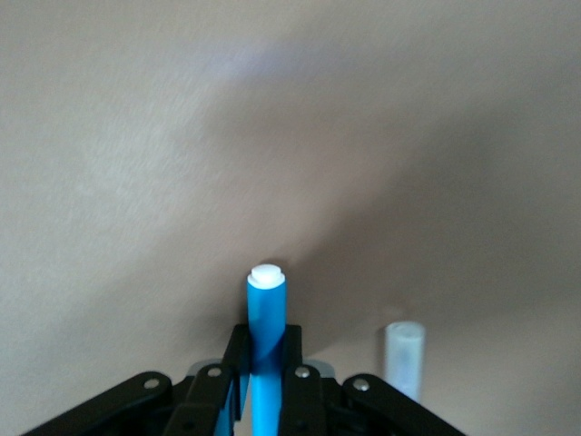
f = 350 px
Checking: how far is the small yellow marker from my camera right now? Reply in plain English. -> I can't see the small yellow marker here.
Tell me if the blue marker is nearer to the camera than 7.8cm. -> Nope
